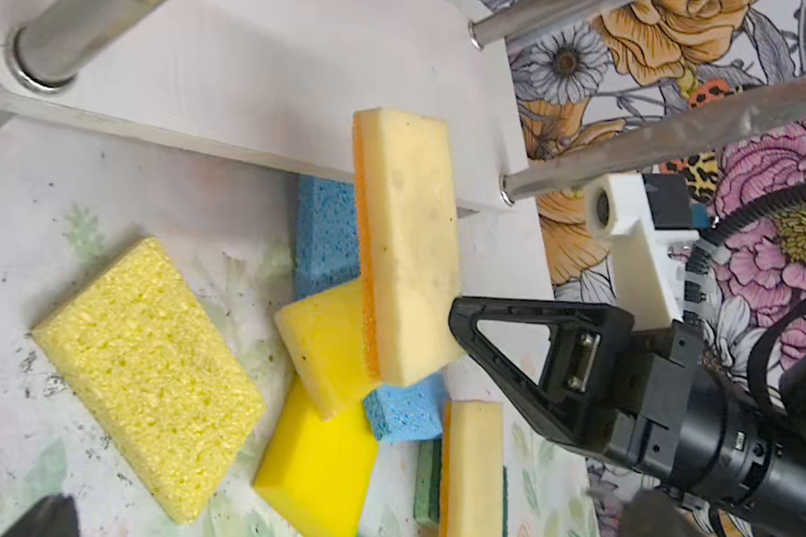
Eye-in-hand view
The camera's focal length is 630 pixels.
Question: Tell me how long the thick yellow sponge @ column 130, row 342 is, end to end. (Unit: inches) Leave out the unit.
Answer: 4.7

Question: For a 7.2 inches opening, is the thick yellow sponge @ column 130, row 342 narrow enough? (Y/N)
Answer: Y

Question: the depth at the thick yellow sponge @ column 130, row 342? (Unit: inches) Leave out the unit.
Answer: 12.5

